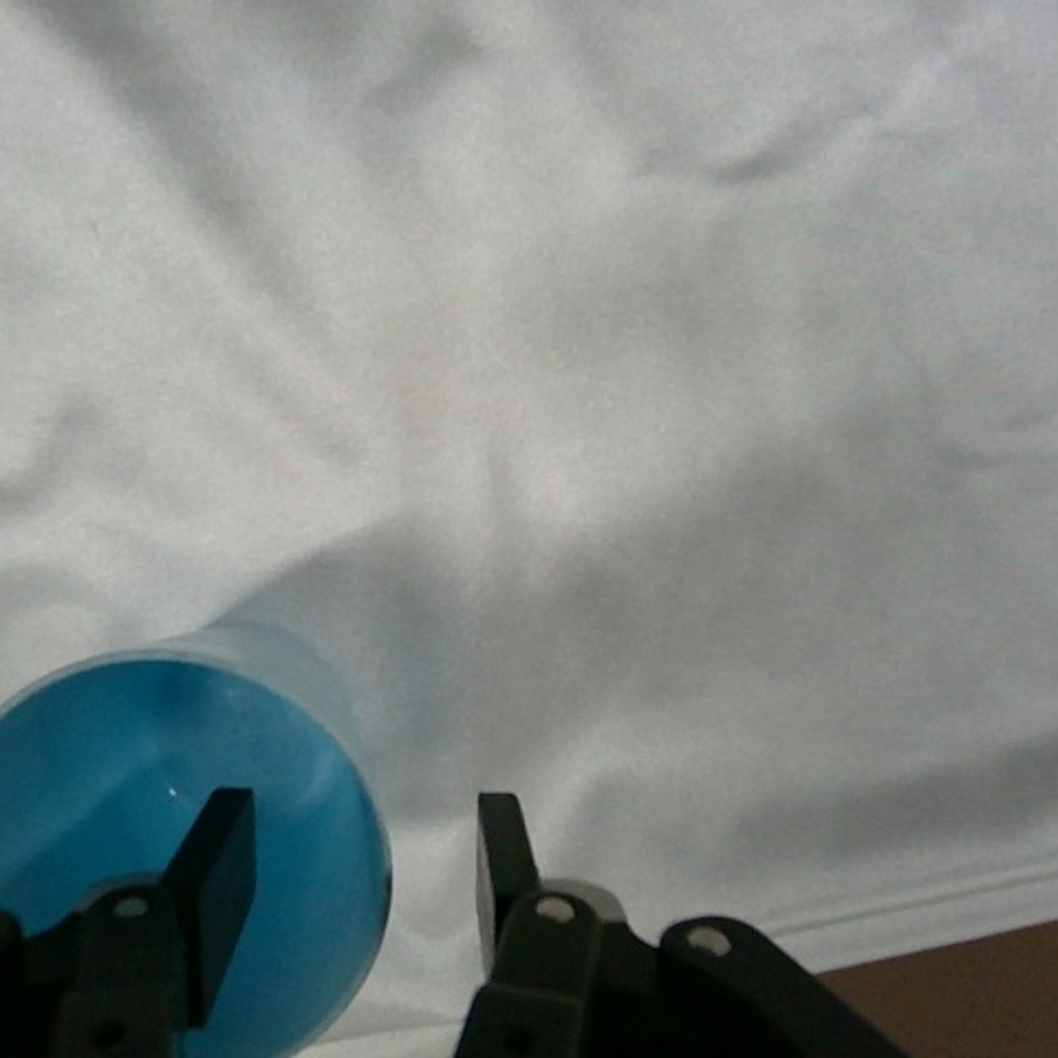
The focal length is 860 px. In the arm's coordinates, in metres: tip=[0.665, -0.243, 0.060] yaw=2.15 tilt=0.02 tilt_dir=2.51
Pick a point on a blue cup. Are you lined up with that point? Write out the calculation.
Blue cup: at (146, 851)
Where the gripper would land: (371, 778)
Gap right in the picture: about -0.051 m
Gap up in the picture: about -0.011 m
Picture right, in the arm's axes = (cos(yaw), sin(yaw)) = (cos(2.15), sin(2.15)) = (-0.547, 0.837)
Picture up, in the arm's axes = (-sin(yaw), cos(yaw)) = (-0.837, -0.547)
Move = gap right * picture right + gap up * picture up = -0.051 * (-0.547, 0.837) + (-0.011) * (-0.837, -0.547) = (0.037, -0.037) m
Target = tip + move = (0.665, -0.243) + (0.037, -0.037) = (0.702, -0.280) m
Distance to move = sqrt(0.037^2 + (-0.037)^2) = 0.052 m
Lined up (within 0.02 m)? 0.052 >= 0.02, so no
